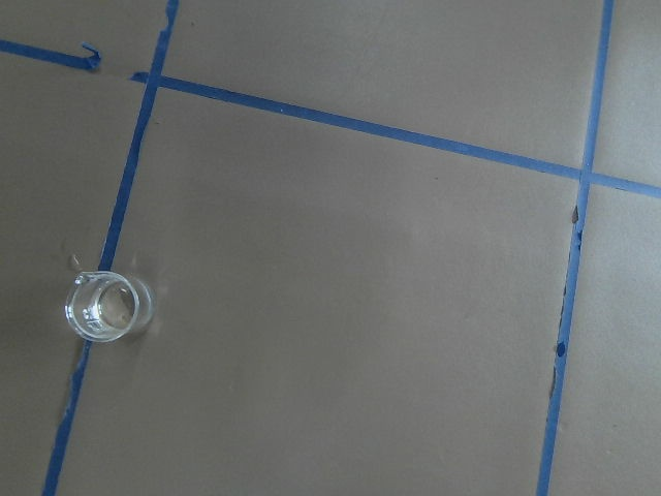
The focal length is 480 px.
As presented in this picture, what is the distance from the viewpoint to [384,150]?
0.43m

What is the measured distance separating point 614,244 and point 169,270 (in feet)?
1.32

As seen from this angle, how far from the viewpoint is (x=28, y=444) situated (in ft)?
1.24

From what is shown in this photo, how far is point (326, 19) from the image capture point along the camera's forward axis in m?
0.44

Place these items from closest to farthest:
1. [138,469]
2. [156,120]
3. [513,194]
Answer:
1. [138,469]
2. [156,120]
3. [513,194]

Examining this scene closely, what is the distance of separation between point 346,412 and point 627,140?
0.37 metres

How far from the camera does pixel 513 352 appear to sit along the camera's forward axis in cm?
42.4

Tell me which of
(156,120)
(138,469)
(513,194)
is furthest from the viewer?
(513,194)

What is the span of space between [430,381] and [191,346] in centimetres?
20.5

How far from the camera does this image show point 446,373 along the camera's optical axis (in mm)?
416

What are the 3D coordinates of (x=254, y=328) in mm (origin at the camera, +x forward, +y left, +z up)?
(404, 65, -69)

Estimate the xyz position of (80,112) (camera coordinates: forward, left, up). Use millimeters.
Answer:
(406, 214, 114)

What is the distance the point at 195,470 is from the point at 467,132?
0.37 metres

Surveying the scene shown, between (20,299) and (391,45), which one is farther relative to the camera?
(391,45)

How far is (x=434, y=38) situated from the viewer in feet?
1.46

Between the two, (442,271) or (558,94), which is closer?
(442,271)

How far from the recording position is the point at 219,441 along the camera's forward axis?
392 millimetres

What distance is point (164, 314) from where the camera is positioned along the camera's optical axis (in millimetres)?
398

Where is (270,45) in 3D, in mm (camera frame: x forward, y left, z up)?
(428, 55, 179)

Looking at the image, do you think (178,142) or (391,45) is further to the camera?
(391,45)

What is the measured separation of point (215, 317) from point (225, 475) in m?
0.13

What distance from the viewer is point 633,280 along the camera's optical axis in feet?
1.45

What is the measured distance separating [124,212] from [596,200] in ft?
1.39
